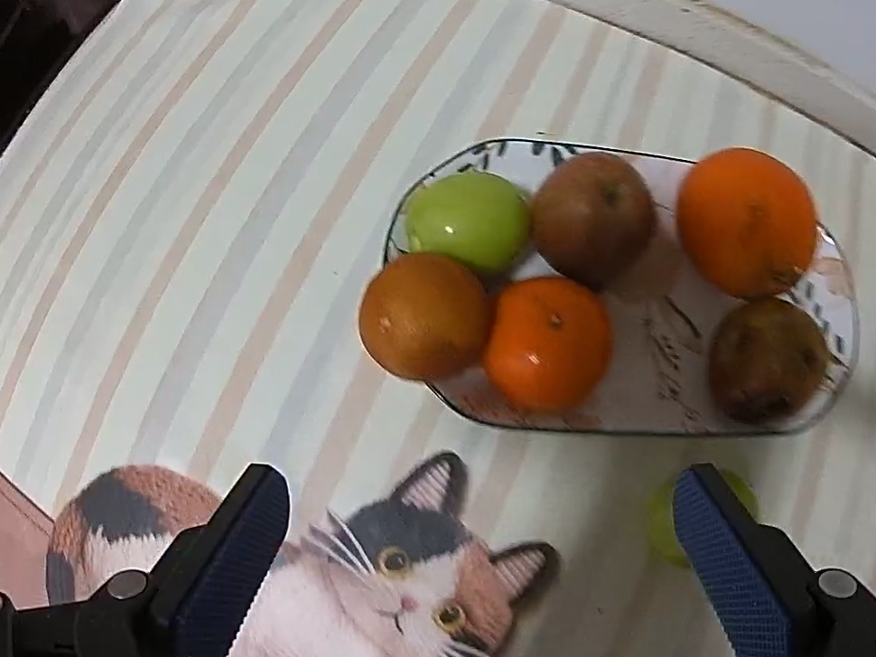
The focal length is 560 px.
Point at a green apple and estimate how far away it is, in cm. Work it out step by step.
Pixel: (471, 219)
Opposite edges: (410, 199), (527, 235)
Apparent size = sqrt((527 - 410)^2 + (235 - 199)^2) = 122 px
Actual size: about 5.8 cm
Depth = focal length * actual size / apparent size = 560 * 5.8 / 122 = 26.6 cm
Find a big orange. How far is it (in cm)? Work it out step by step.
Pixel: (546, 352)
Opposite edges: (534, 411), (564, 278)
Apparent size = sqrt((564 - 534)^2 + (411 - 278)^2) = 136 px
Actual size: about 6.1 cm
Depth = focal length * actual size / apparent size = 560 * 6.1 / 136 = 25.1 cm
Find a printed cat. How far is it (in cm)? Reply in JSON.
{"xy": [391, 594], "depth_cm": 25.2}
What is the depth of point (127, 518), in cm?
25.1
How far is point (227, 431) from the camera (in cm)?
27.1
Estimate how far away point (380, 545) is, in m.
0.260
